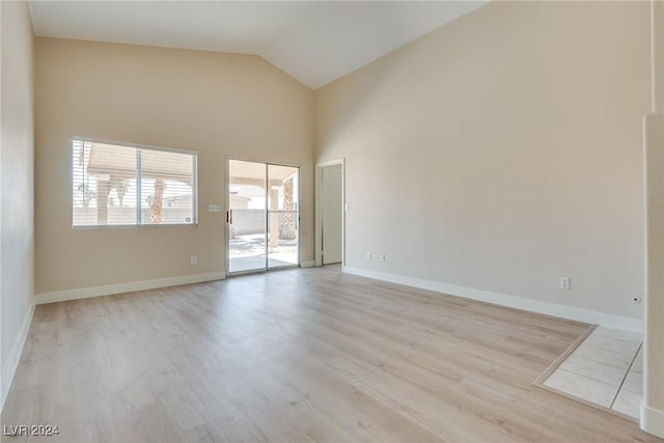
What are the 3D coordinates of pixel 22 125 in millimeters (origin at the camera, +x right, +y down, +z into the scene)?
(-2826, -881, 2818)

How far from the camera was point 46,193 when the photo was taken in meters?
3.84

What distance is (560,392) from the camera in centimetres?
196

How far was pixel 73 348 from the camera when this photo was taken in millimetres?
2605

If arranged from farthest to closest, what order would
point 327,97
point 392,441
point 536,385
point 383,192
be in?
point 327,97, point 383,192, point 536,385, point 392,441

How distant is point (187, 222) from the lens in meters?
5.00

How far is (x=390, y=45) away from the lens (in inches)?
194

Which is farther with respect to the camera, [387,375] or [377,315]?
[377,315]

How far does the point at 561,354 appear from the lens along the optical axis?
250cm

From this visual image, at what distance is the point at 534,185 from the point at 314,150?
167 inches

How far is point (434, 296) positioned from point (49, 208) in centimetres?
510

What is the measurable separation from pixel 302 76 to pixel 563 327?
19.1 ft

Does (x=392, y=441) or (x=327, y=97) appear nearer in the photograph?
(x=392, y=441)

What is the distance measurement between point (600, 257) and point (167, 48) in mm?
6235

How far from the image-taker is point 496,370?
87.7 inches

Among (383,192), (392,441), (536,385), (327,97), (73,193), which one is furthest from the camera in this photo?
(327,97)

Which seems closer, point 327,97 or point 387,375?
point 387,375

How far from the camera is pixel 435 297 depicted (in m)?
4.20

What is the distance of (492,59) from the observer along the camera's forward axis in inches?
153

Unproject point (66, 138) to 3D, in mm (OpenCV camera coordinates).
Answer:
(-3418, -1070, 3982)

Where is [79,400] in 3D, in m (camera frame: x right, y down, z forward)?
(-1.52, 1.08, 1.85)

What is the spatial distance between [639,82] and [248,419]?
426 cm

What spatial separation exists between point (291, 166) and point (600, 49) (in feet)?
15.7
